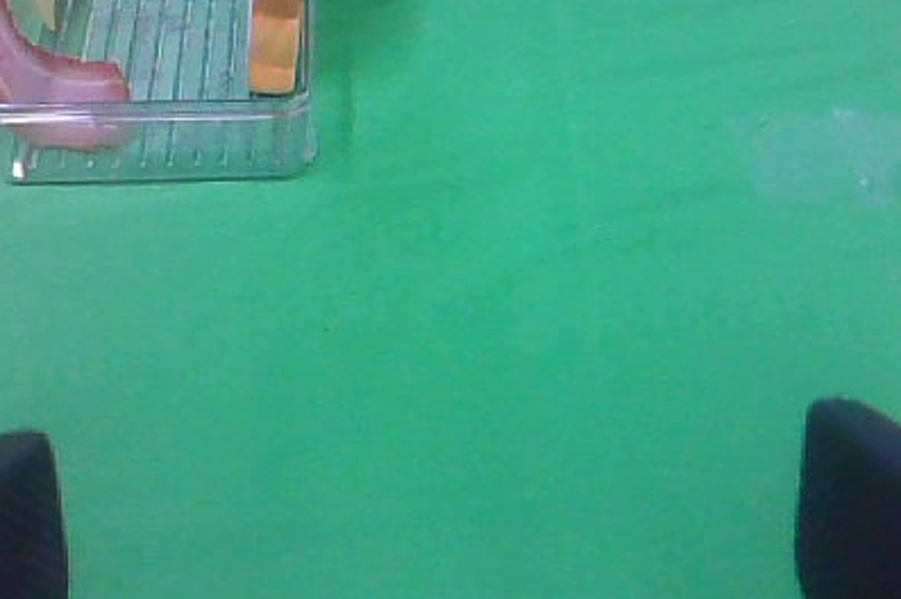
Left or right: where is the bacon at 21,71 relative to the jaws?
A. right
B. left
B. left
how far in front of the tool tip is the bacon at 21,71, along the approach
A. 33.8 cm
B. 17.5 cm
A. 33.8 cm
